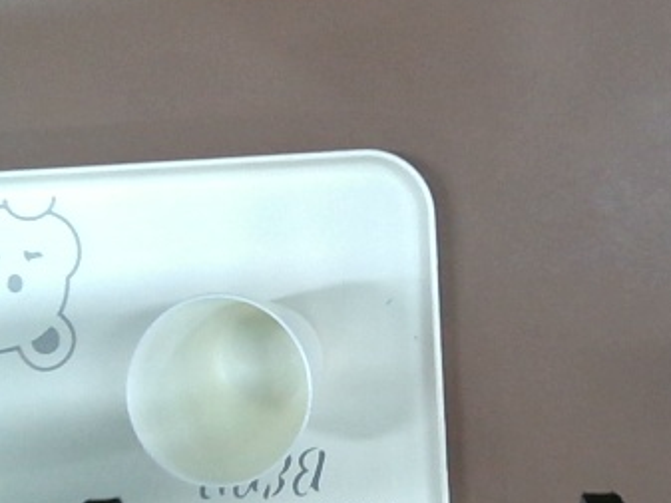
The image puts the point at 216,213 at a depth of 39.7 cm.
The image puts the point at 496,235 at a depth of 37.8 cm.
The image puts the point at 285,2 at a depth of 39.3 cm.
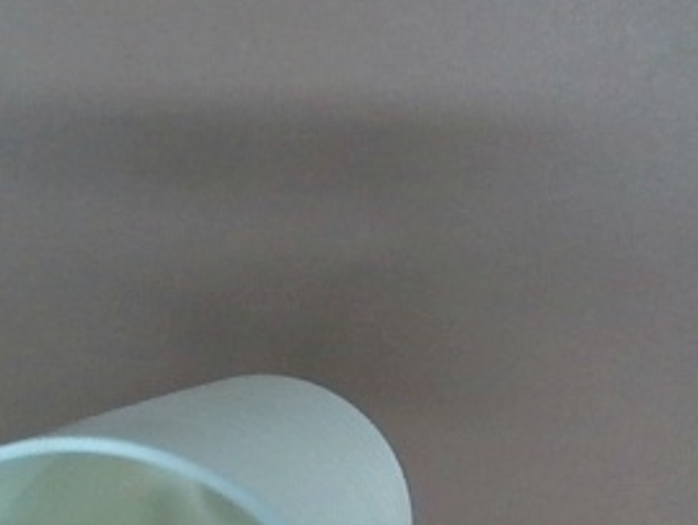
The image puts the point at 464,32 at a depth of 36.4 cm.
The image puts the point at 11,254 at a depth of 40.9 cm.
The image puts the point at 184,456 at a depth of 12.7 cm.
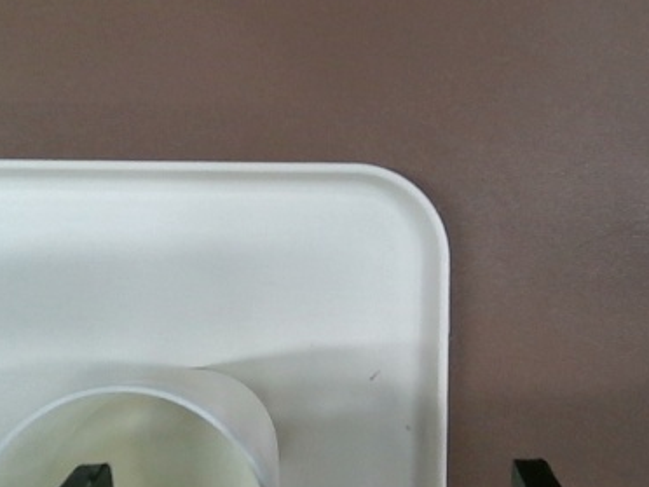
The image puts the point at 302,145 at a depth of 24.8 cm.
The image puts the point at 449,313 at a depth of 24.5 cm.
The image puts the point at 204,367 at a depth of 24.6 cm.
